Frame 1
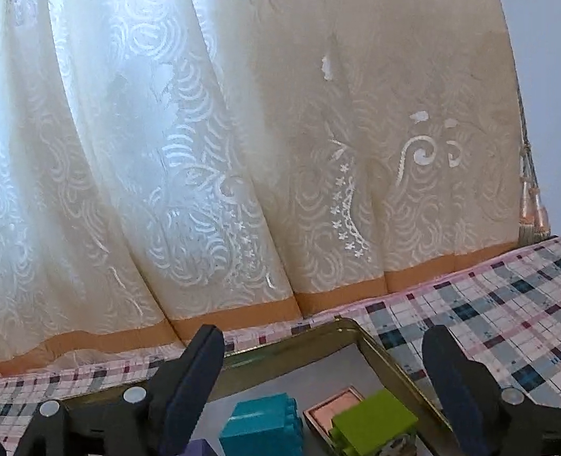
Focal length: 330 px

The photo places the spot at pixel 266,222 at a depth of 322 millimetres.
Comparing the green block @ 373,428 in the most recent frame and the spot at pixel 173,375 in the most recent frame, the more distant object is the green block @ 373,428 in the most recent frame.
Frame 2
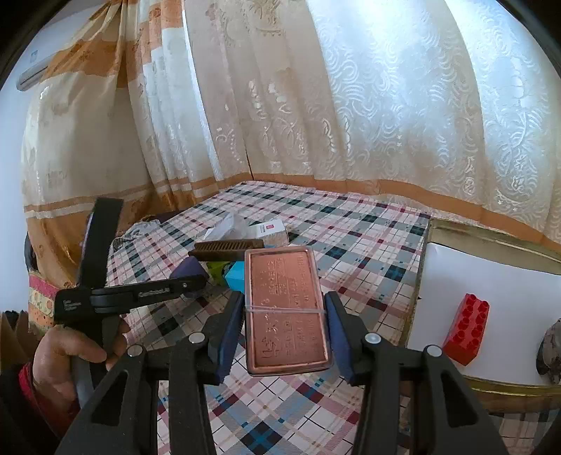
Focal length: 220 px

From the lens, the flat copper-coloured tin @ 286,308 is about 109 millimetres away.
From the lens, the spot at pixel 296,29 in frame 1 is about 254 millimetres away.
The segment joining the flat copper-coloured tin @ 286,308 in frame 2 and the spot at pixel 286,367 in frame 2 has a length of 31 millimetres.
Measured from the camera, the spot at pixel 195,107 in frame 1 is 264 millimetres away.
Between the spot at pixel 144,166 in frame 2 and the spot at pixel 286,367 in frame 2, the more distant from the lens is the spot at pixel 144,166 in frame 2.
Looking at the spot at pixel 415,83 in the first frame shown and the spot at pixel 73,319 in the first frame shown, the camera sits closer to the spot at pixel 415,83 in the first frame shown.
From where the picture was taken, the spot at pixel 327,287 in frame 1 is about 349 millimetres away.
